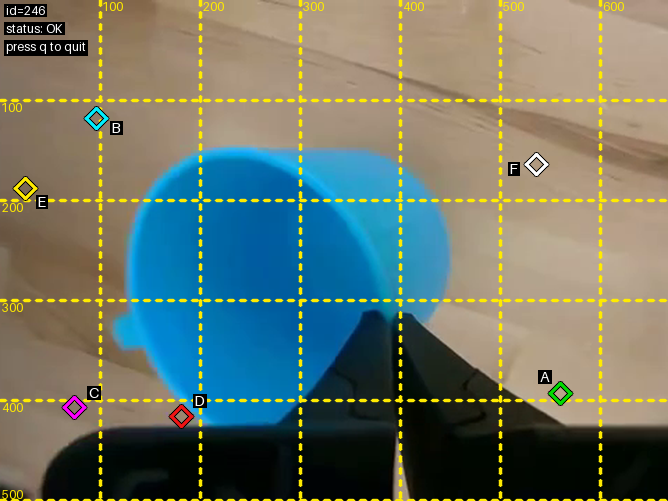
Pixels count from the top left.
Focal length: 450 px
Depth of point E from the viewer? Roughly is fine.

The depth of point E is 24cm.

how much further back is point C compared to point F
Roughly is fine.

Compared with point F, point C is farther from the lens by 7cm.

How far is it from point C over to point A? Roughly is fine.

The segment joining point C and point A has a length of 27cm.

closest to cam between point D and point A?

Weighing point D against point A for camera distance, the nearer is point A.

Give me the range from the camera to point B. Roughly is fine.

Point B has a depth from the camera of 23cm.

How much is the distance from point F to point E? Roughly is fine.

Point F and point E are 25cm apart.

